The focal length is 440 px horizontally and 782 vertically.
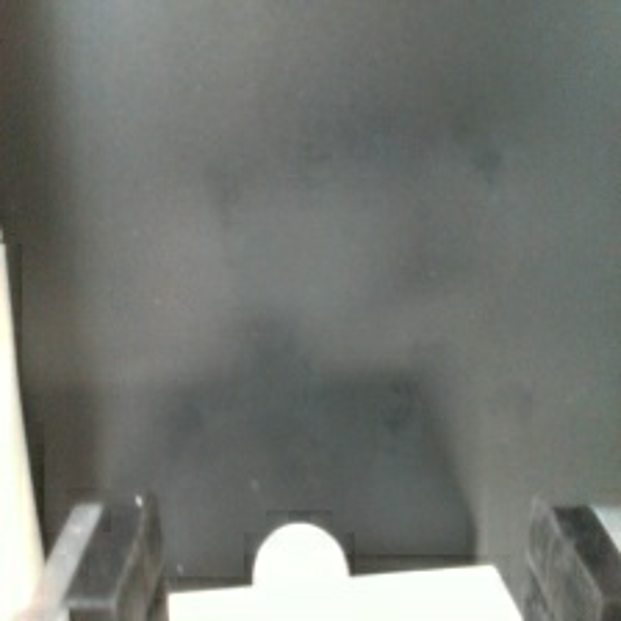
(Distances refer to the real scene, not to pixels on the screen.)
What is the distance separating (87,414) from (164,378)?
0.063 feet

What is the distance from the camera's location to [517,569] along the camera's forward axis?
0.424ft

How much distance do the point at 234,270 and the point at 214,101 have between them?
0.02 m

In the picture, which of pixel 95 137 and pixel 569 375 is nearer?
pixel 95 137

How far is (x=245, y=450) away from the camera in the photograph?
114 millimetres

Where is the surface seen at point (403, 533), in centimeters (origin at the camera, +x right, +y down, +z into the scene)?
(2.5, 3.6, 12.3)

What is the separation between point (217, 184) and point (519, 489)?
96 mm

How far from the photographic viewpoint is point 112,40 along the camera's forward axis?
3.89 inches

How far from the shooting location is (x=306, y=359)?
11.3cm

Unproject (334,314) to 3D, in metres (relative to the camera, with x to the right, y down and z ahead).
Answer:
(0.005, 0.001, 0.113)

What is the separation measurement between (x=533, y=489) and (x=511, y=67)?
67 millimetres

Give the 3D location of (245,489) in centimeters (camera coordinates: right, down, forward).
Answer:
(-1.8, 2.7, 11.6)

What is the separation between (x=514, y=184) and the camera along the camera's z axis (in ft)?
0.38

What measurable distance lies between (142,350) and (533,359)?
104mm

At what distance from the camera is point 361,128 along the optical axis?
4.25 inches

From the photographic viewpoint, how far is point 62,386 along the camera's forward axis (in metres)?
0.11

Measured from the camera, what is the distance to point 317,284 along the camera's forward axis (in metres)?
0.11

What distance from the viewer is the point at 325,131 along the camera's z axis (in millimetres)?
107

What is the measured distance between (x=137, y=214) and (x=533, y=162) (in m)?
0.10

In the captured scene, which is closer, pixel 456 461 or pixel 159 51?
pixel 159 51

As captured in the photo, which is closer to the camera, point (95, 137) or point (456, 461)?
point (95, 137)
